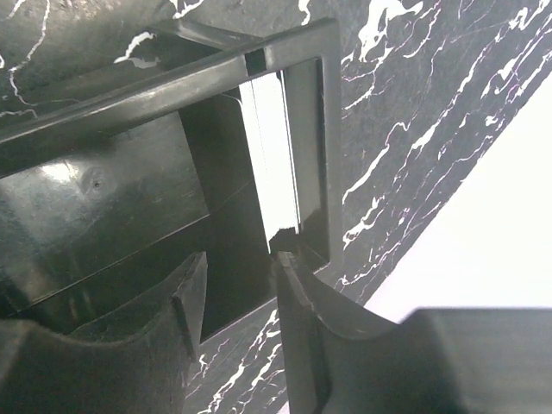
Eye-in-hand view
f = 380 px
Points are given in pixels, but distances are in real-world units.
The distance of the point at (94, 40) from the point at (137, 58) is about 2 cm.
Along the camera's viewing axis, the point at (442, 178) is 38 cm out.
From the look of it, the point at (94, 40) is 15 cm from the camera.
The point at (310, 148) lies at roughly 15 cm from the camera.
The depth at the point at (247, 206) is 18 cm.
